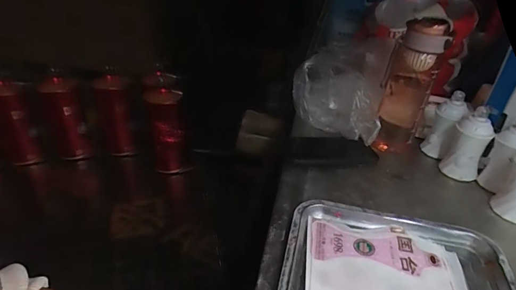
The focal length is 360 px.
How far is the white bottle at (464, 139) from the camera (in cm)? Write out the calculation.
Edges: (485, 107), (453, 179)
Actual span ≈ 13.0 cm
Span in the image = √((485 - 453)² + (179 - 107)²) = 79 px
Distance from the camera = focal length · actual span / span in the image = 360 · 13.0 / 79 = 59.2 cm
